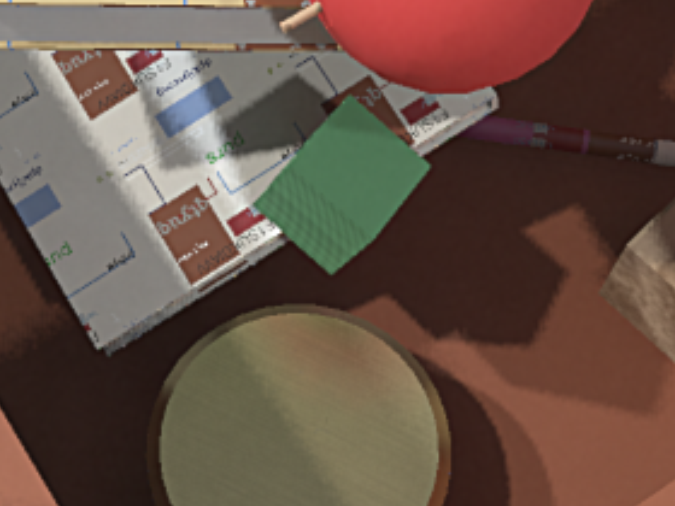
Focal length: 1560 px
Tell me the distance from the camera to the cube at column 341, row 186. Use cm. Return JSON.

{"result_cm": 41}

How much distance lies between the can at column 297, row 461 and the cube at column 341, row 186, point to point? Use cm. Return JSON.

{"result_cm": 8}

what is distance of the can at column 297, row 461 to the camera
Use cm. Return JSON.

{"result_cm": 43}

how far past point column 300, row 386 is point column 611, row 13, depth-wise
Use cm. Return JSON.

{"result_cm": 9}

Let me know how far beyond point column 432, row 87 point column 644, row 184 sits along the viewing direction. Use cm. Return JSON.

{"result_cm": 15}

Please tell me the depth of point column 203, row 232 as seen from the camera. Use cm. Return JSON.

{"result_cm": 44}

How much distance separates the camera from point column 131, row 80? Use cm. Return JSON.

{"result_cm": 46}

